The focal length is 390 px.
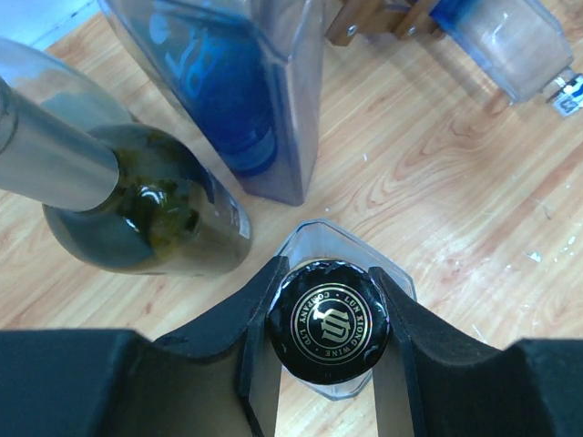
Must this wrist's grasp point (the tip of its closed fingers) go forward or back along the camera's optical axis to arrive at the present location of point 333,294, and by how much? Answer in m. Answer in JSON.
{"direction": "back", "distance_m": 0.051}

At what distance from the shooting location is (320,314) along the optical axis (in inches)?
3.76

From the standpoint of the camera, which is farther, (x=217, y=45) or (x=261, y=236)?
(x=261, y=236)

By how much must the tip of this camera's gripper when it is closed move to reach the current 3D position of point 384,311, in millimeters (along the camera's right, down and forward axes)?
(9, 3, -52)

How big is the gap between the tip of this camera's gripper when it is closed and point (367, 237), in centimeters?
23.0

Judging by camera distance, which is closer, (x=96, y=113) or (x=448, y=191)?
(x=96, y=113)

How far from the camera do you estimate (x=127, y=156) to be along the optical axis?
6.55 inches

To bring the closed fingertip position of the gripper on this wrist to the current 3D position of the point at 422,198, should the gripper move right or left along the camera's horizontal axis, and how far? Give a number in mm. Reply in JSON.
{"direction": "right", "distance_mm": 113}

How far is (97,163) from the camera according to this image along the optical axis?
146 millimetres

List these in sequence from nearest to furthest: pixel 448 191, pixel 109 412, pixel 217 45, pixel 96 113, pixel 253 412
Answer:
1. pixel 109 412
2. pixel 253 412
3. pixel 217 45
4. pixel 96 113
5. pixel 448 191

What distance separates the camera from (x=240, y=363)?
7.5cm

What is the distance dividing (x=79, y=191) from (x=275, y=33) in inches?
3.38

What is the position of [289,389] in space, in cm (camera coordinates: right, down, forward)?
(-0.1, 15.4, 35.3)

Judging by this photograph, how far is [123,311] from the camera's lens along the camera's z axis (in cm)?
37.2

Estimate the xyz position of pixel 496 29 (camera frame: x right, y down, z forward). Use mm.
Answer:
(174, -161, 317)

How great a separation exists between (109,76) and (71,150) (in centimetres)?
32.2

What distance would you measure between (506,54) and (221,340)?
34.9cm

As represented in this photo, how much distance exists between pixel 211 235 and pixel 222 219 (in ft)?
0.060

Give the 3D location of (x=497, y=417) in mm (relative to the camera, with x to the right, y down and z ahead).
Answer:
(21, 20, 38)

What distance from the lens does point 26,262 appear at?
1.259 feet

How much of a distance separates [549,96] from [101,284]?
0.430 meters

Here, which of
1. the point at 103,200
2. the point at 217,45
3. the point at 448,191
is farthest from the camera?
the point at 448,191

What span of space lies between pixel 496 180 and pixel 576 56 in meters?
0.167

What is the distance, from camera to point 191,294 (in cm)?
37.1

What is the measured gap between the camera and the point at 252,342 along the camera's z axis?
0.084m

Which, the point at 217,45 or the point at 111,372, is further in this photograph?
the point at 217,45

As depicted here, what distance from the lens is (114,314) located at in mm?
372
